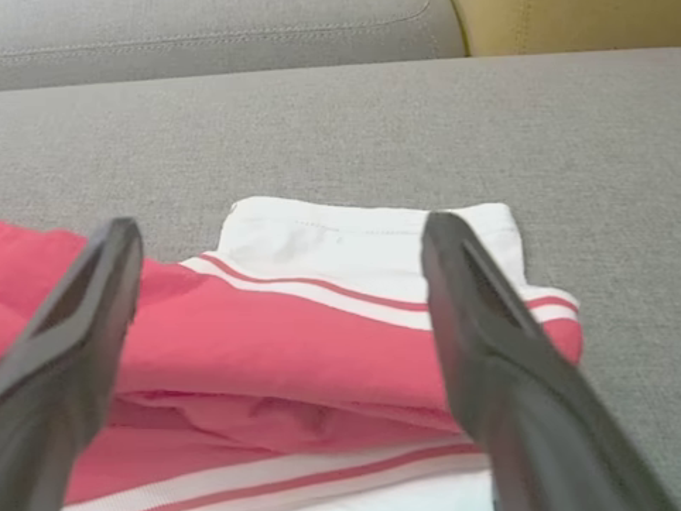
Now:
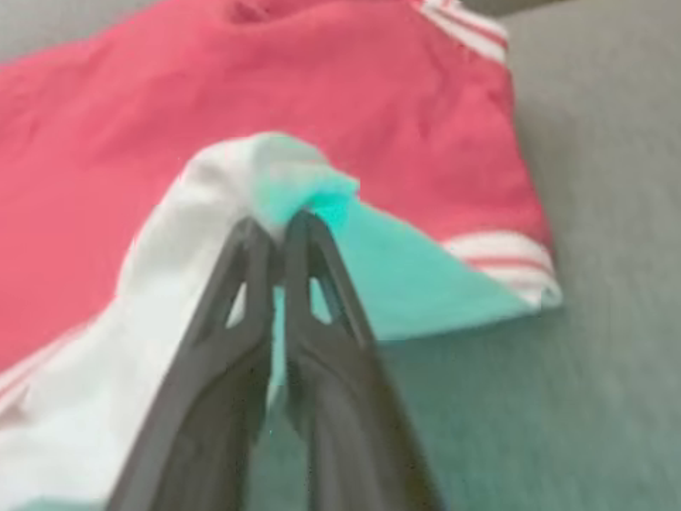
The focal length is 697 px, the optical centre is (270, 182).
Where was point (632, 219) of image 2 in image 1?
[470, 123]
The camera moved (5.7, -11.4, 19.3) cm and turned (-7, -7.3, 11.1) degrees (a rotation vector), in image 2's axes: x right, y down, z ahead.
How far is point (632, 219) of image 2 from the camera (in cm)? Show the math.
Match in image 1: (470, 123)
Lens distortion: small
Corrected for the turn = (470, 123) rotated by (7, 7.3, -11.1) degrees = (550, -18)
Disparity in y = -18 − 219 = -237 px
Pixels from centre = -18 − 182 = -200 px
Depth = (focal length × move down − pixels from centre × move ahead) / disparity = (697 × (-11.4) − (-200) × 19.3) / (-237) = (-7945.8 − (-3860)) / (-237) = -4085.8 / (-237) = 17.2 cm
